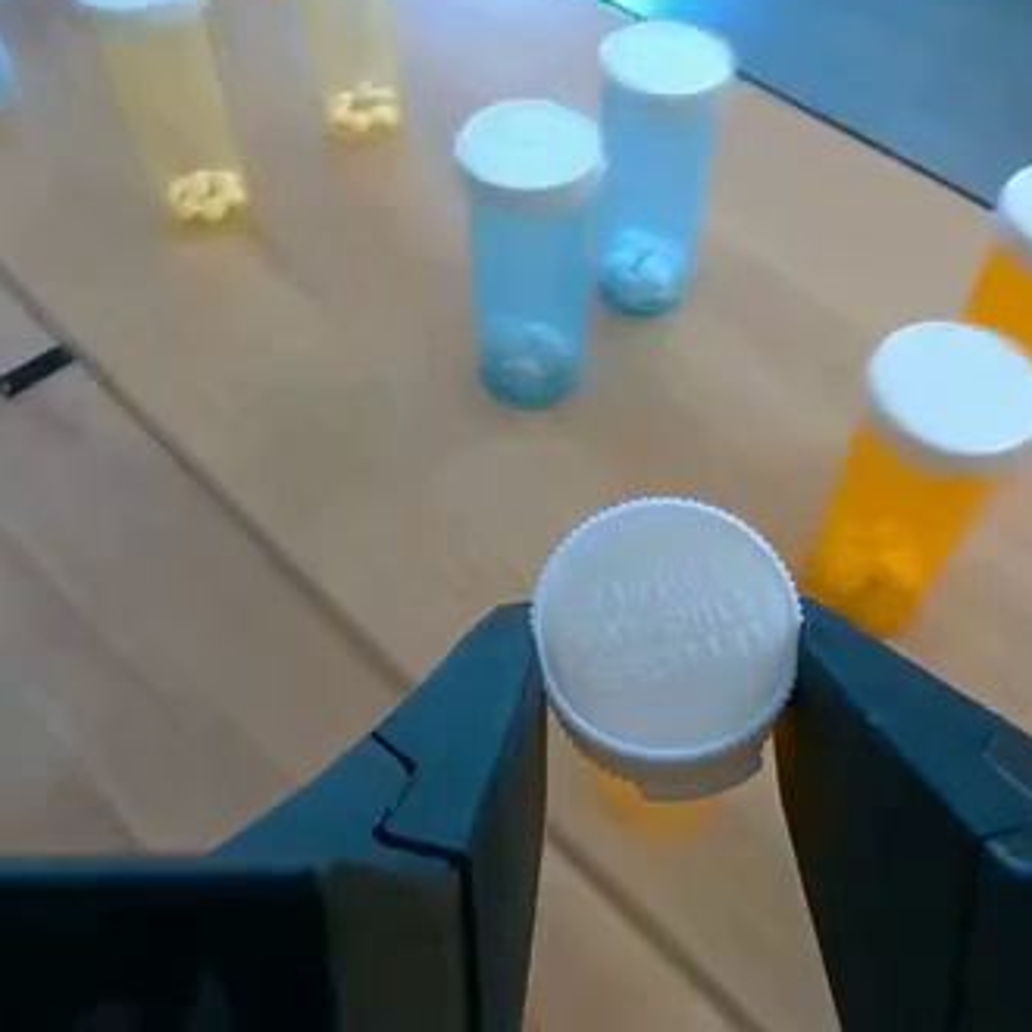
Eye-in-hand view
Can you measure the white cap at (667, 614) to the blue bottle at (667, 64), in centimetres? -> Best guess: 13.8 centimetres.
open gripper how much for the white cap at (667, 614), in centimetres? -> Something like 2.4 centimetres.
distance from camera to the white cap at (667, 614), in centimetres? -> Estimated at 9.4 centimetres.
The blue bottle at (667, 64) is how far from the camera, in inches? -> Depth: 7.7 inches.
